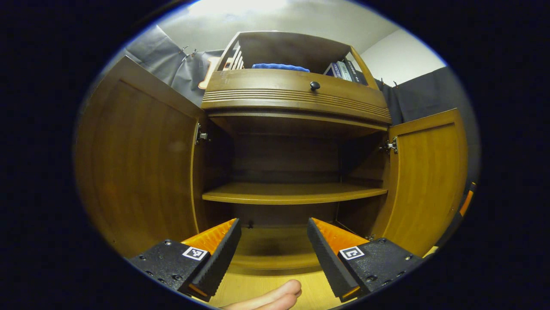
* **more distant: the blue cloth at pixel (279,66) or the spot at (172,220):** blue cloth at pixel (279,66)
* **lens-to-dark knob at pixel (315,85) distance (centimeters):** 29
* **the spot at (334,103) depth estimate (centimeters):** 31
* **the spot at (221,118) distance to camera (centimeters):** 33
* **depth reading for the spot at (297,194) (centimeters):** 35
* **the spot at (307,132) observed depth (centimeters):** 49
